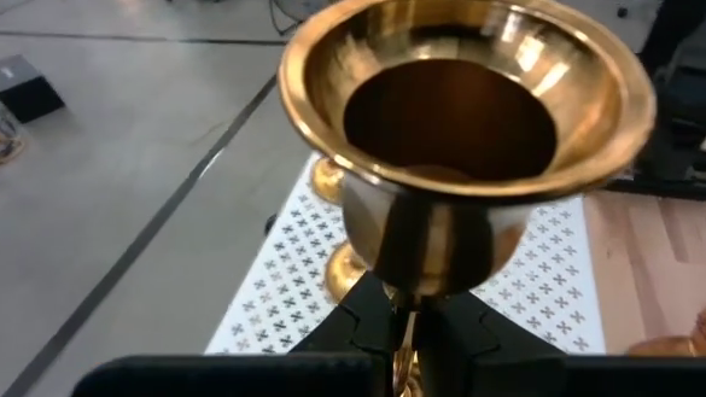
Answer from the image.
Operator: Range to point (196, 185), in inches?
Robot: about 72.3 in
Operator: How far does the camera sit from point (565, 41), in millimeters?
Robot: about 72 mm
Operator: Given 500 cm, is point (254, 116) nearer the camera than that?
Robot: yes
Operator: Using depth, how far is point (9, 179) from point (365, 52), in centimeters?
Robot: about 262.4 cm
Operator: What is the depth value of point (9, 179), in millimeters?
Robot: about 2032 mm
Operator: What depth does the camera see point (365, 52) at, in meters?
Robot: about 0.079 m
